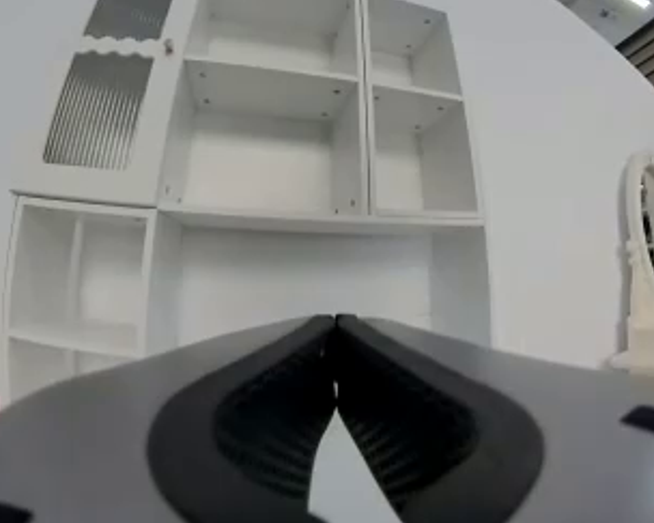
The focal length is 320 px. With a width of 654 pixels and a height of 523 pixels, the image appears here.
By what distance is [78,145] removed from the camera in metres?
0.486

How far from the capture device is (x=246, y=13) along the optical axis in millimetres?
742

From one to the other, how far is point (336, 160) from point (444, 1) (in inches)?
35.93

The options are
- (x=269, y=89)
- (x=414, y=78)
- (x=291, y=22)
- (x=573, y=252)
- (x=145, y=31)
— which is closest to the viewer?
(x=145, y=31)

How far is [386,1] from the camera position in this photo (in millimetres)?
677

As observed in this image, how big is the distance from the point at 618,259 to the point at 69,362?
190.3 centimetres

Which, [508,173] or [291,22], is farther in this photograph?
[508,173]

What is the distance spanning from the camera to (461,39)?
0.985 m

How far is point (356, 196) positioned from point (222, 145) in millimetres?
396

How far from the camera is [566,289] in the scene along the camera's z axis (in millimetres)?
1050

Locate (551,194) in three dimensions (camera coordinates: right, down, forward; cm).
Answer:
(82.8, -20.0, 104.4)

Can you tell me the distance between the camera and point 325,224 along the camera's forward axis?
2.208ft

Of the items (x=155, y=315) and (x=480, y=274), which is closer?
(x=155, y=315)

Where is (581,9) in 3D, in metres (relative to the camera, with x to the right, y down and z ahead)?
(4.201, -3.671, 3.309)

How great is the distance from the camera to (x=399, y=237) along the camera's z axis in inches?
37.01

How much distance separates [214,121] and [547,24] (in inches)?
64.39

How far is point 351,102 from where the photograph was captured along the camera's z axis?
2.245 feet

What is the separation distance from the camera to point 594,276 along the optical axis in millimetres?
1091

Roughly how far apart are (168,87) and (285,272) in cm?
53.4

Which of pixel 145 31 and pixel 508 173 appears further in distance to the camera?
pixel 508 173

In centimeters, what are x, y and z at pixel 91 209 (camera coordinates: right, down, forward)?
(-41.9, -6.9, 50.4)

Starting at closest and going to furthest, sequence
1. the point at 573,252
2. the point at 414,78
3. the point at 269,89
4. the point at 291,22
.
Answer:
the point at 269,89
the point at 291,22
the point at 414,78
the point at 573,252

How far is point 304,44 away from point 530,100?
36.03 inches
